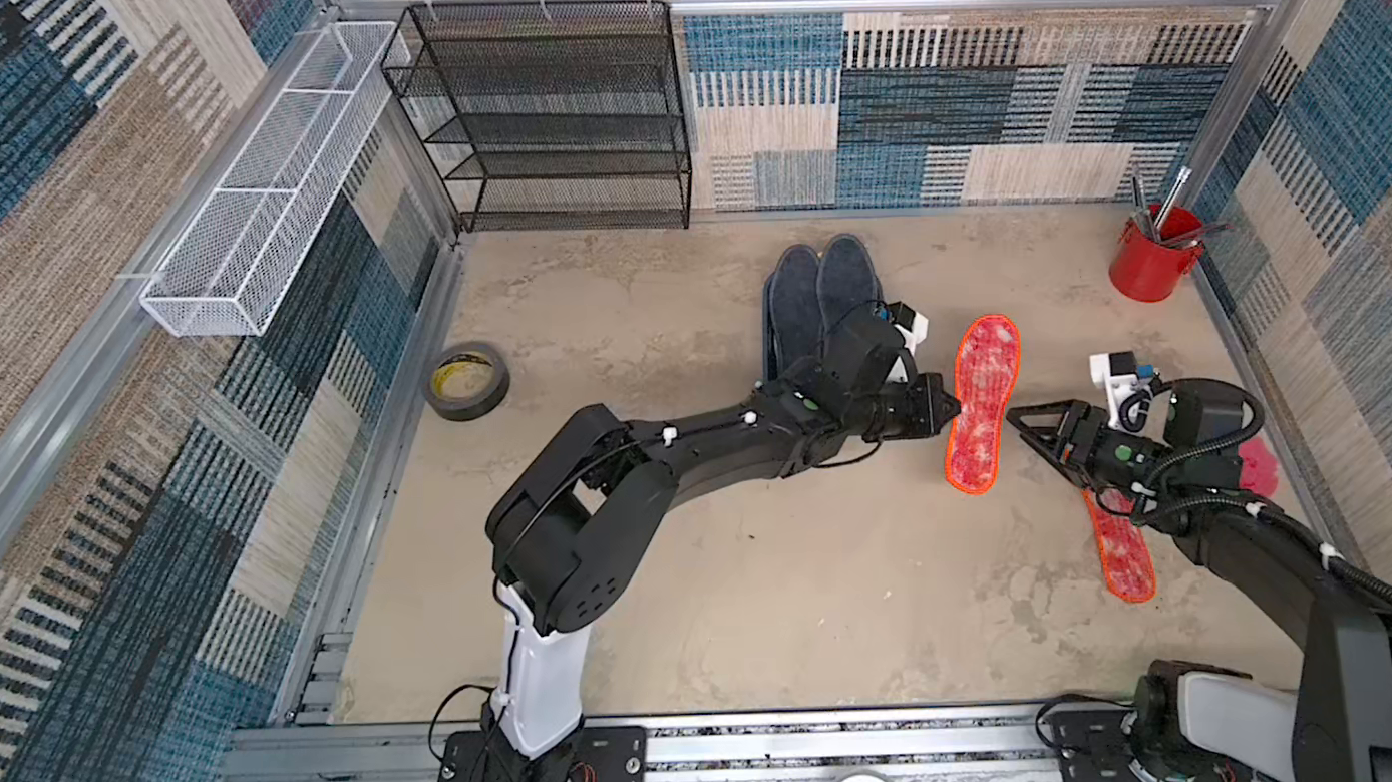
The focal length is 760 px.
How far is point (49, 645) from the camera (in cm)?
58.5
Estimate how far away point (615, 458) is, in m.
0.547
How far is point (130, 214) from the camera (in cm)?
66.3
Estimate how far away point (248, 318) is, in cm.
64.7
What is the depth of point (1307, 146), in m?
0.964
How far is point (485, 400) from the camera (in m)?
1.001
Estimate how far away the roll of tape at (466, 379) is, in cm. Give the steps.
Actual size ≈ 12.1 cm
Edges: (422, 379), (511, 379)
Size in the image = 511 − 422 = 89 px
Distance from the camera = focal length × actual size / size in the image = 760 × 12.1 / 89 = 103.3 cm
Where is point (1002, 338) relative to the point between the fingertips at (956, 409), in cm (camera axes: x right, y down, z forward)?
7.1, -7.8, 6.1
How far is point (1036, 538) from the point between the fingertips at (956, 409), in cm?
18.5
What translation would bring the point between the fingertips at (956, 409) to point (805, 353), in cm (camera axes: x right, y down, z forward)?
-17.0, -5.2, 14.5
